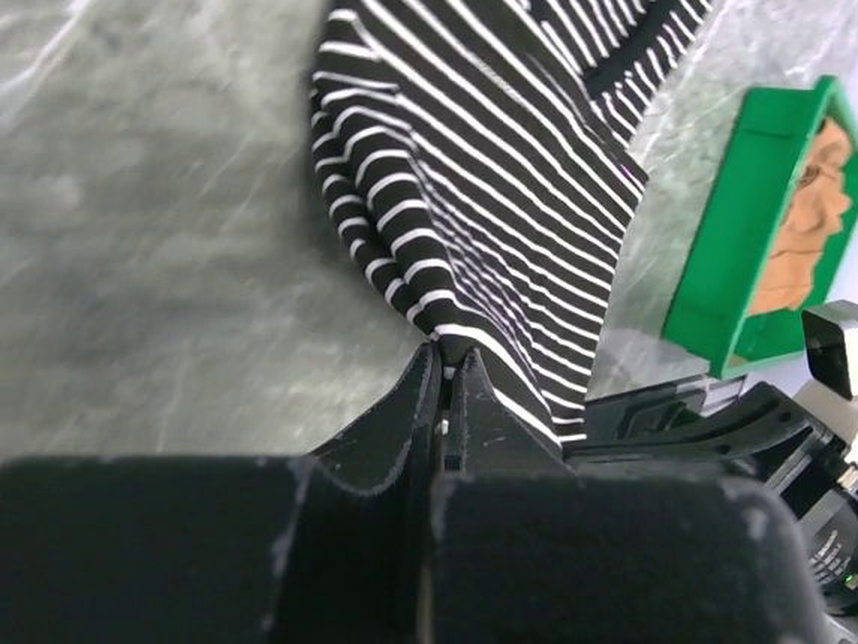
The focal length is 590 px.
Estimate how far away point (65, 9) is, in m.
0.140
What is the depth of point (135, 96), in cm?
15.8
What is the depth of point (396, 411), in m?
0.098
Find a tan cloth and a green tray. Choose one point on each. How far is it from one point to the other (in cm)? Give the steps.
Tan cloth: at (819, 202), depth ≈ 63.3 cm
Green tray: at (710, 322), depth ≈ 47.5 cm
Offset in the image plane ≈ 22.0 cm
Depth offset = 63.3 − 47.5 = 15.8 cm
Straight-line distance = √(offset in the image plane² + depth offset²) = √(22.0² + 15.8²) = 27.1 cm
